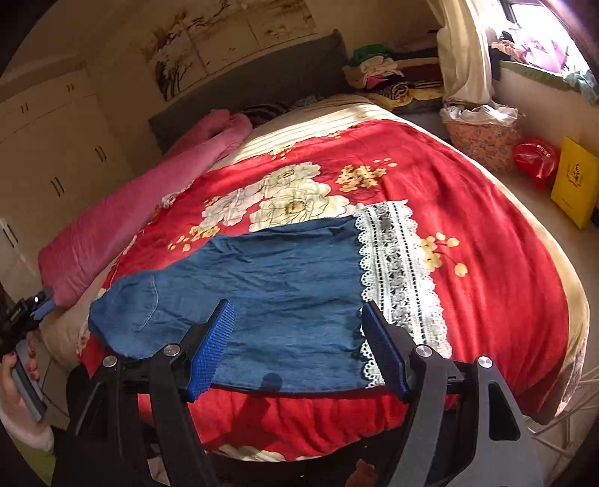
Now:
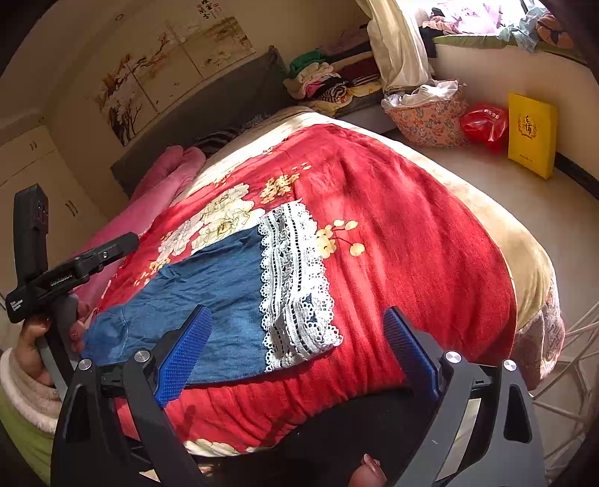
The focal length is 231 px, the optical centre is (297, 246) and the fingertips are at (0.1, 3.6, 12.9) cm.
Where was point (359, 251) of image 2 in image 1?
[463, 272]
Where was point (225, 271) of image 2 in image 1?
[308, 261]
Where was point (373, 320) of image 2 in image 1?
[475, 345]
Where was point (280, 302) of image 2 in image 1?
[392, 312]
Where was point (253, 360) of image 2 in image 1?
[350, 372]
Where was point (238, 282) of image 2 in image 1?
[328, 279]
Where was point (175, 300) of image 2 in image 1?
[234, 282]
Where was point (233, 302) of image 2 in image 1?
[325, 302]
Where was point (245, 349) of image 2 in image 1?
[340, 359]
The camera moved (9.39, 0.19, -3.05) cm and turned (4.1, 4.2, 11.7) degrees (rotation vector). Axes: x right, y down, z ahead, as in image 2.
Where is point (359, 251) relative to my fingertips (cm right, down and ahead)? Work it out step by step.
Same point in image 1: (463, 272)
Lens distortion: too large to triangulate
Depth ≈ 22.8 cm
Right of the camera ≈ 6.3 cm
Down from the camera ≈ 0.5 cm
From the fingertips = (right, down, depth) - fingertips = (6.3, 0.5, 22.8) - (0.1, 3.6, 12.9) = (6.2, -3.1, 9.9) cm
Between the fingers? no
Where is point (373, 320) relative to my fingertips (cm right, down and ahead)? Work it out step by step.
Same point in image 1: (475, 345)
Lens distortion: too large to triangulate
Depth ≈ 17.8 cm
Right of the camera ≈ 6.3 cm
Down from the camera ≈ 6.2 cm
From the fingertips = (right, down, depth) - fingertips = (6.3, 6.2, 17.8) - (0.1, 3.6, 12.9) = (6.2, 2.6, 4.9) cm
Between the fingers? no
